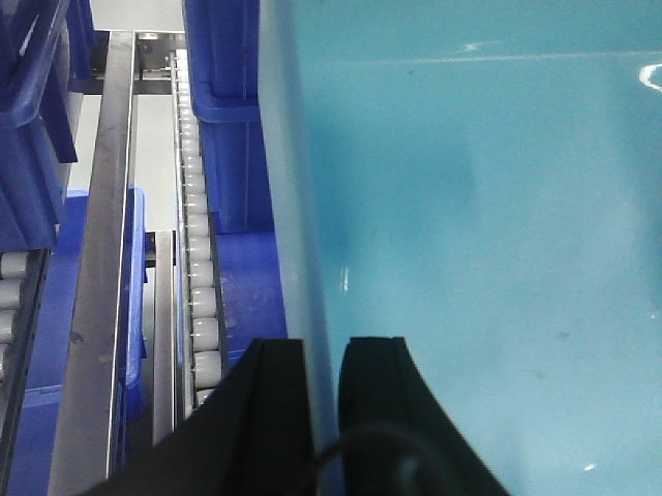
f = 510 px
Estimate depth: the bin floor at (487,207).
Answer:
Its depth is about 21.4 centimeters.
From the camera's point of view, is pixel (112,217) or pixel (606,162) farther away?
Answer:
Pixel (112,217), I'd say.
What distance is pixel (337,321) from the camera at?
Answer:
Depth: 20.7 centimeters.
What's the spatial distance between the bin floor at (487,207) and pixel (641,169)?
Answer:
I get 7.0 centimeters.
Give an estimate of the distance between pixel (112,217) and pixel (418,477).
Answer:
~48.8 centimeters
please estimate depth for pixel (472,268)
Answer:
The camera is 21.2 centimeters from pixel (472,268).
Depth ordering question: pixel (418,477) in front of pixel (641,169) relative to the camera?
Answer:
yes
